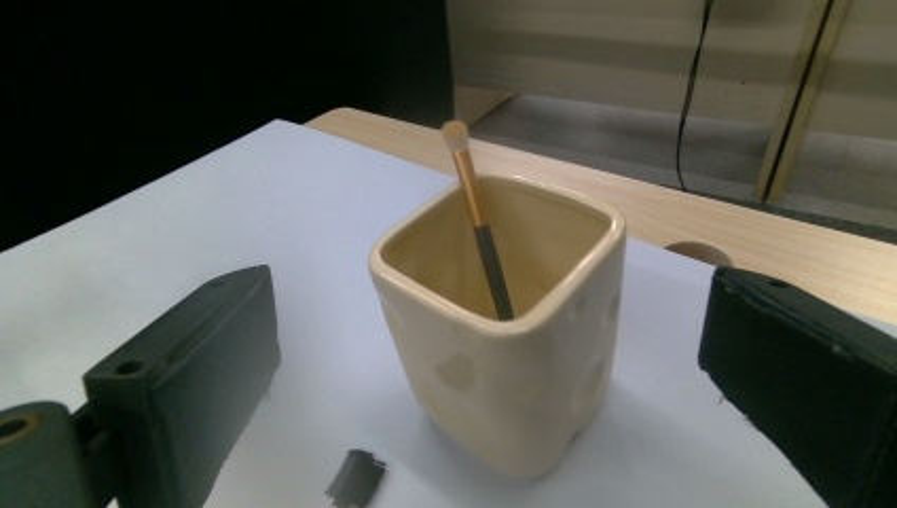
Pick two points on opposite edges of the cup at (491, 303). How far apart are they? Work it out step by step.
True span ≈ 11.9 cm
Endpoints: (381, 242), (610, 370)
Span in the image = sqrt((610 - 381)^2 + (370 - 242)^2) = 262 px
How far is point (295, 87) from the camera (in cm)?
101.9
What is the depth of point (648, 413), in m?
0.230
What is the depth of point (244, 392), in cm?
7.9
